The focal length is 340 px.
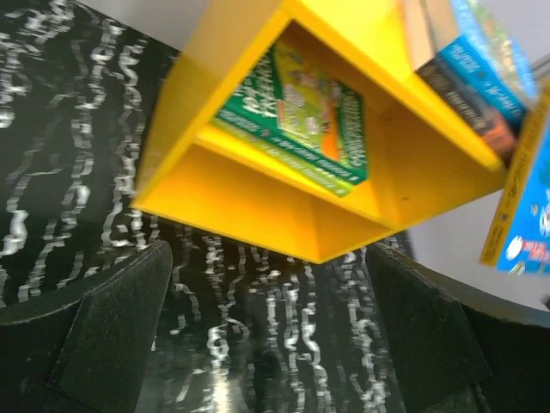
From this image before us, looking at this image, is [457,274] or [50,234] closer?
[50,234]

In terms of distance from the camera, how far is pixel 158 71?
22.76 inches

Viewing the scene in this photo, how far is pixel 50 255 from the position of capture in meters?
0.373

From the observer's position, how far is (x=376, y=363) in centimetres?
61.7

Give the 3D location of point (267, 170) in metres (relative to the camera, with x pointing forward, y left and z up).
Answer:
(0.374, 0.010, 0.043)

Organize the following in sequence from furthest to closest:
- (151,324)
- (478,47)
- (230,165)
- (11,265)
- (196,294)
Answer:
(230,165), (196,294), (11,265), (478,47), (151,324)

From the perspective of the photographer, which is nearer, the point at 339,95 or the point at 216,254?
the point at 339,95

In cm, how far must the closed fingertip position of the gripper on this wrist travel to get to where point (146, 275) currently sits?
5.3

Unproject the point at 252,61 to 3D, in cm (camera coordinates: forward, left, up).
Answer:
(25.5, 1.8, 11.3)

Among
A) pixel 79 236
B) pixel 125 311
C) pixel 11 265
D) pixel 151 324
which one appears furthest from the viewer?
pixel 79 236

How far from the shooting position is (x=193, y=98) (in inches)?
13.49

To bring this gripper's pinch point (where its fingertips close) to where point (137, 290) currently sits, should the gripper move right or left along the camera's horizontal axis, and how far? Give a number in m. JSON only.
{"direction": "left", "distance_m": 0.045}

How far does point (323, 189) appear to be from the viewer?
41.1 cm

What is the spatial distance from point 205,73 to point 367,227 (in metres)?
0.340

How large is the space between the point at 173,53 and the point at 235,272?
1.369ft

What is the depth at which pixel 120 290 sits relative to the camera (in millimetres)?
101

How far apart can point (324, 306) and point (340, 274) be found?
84 millimetres

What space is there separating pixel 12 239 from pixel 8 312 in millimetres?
361

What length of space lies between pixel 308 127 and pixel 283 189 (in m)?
0.273

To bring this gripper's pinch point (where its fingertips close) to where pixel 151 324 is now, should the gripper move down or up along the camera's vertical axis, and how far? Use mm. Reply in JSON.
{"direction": "down", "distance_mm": 25}

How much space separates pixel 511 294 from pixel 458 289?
748 millimetres

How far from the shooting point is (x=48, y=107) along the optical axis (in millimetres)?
437

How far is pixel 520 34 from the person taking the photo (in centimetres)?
64.7

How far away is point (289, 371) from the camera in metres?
0.500

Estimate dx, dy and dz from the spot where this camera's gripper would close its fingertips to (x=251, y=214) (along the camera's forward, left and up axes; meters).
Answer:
(0.411, 0.040, 0.011)

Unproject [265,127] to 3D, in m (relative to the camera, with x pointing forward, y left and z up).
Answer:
(0.326, 0.010, 0.080)

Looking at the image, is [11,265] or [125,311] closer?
[125,311]
